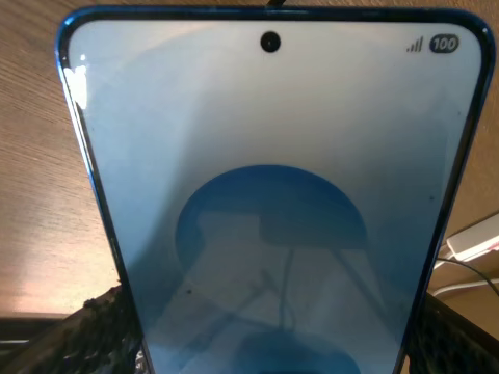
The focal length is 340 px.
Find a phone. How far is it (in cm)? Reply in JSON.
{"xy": [279, 156], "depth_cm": 6.6}
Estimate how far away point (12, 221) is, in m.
0.22
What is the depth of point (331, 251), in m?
0.08
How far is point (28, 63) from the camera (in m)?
0.14
